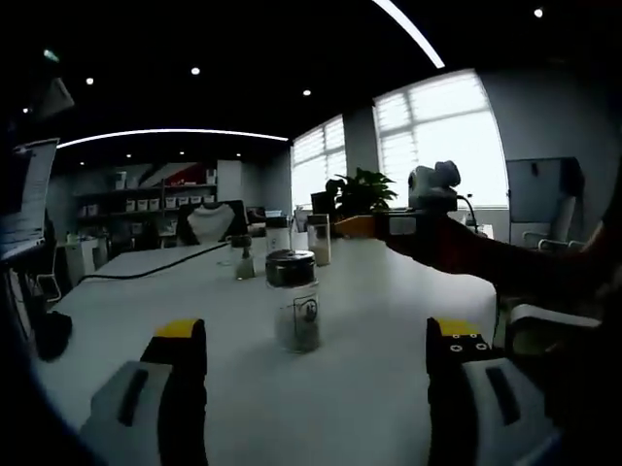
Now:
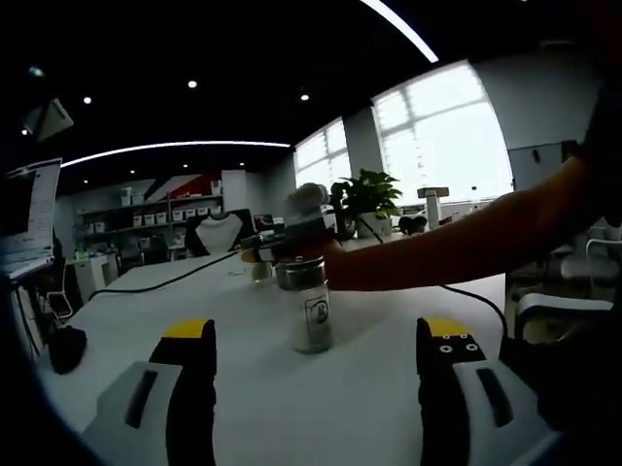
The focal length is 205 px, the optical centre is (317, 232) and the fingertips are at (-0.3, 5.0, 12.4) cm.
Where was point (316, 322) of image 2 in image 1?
[304, 321]
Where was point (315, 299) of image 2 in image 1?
[304, 298]
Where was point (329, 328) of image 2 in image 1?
[318, 328]
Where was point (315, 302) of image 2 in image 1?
[304, 300]
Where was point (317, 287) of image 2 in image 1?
[306, 286]
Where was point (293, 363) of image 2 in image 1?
[281, 361]
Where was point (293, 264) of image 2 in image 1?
[283, 260]
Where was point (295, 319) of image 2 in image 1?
[283, 317]
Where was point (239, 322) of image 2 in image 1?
[227, 315]
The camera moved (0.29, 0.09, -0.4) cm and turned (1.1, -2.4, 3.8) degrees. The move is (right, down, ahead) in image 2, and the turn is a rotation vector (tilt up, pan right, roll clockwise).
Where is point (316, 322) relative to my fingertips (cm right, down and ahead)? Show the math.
In image 1: (304, 321)
Lens distortion: small
With the camera's turn undone = (304, 321) rotated by (-1.1, 2.4, -3.8) degrees = (319, 326)
Parallax in y = 326 - 322 = 4 px, too small to triangulate
Depth by eye ≈ 16.1 cm
Right of the camera ≈ -0.1 cm
Down from the camera ≈ 7.7 cm
Offset = (right, down, depth) - fingertips = (-0.1, 7.7, 16.1) - (-0.3, 5.0, 12.4) = (0.2, 2.7, 3.7) cm
Between the fingers? no
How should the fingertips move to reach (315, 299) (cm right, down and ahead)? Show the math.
In image 1: (304, 298)
Lens distortion: small
With the camera's turn undone = (304, 298) rotated by (-1.1, 2.4, -3.8) degrees = (317, 303)
Parallax in y = 303 - 299 = 4 px, too small to triangulate
Depth by eye ≈ 16.2 cm
Right of the camera ≈ -0.2 cm
Down from the camera ≈ 5.5 cm
Offset = (right, down, depth) - fingertips = (-0.2, 5.5, 16.2) - (-0.3, 5.0, 12.4) = (0.1, 0.5, 3.8) cm
Between the fingers? no
